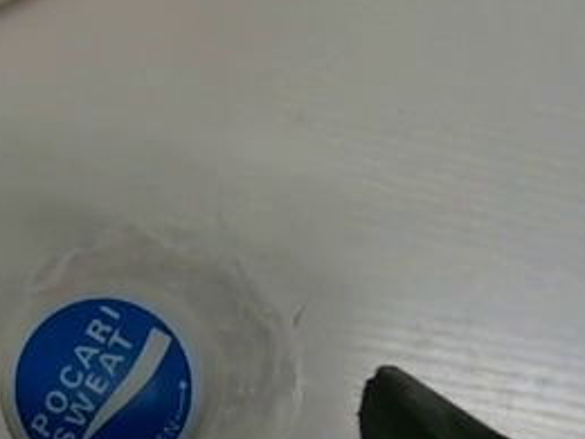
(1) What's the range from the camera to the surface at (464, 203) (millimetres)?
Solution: 331 mm
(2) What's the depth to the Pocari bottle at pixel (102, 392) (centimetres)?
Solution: 11.7 cm
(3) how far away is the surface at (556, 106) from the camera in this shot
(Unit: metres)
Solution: 0.335 m
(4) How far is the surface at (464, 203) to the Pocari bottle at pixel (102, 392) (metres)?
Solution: 0.233 m
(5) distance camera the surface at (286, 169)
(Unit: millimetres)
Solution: 332 mm
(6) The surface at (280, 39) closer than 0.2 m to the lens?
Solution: No
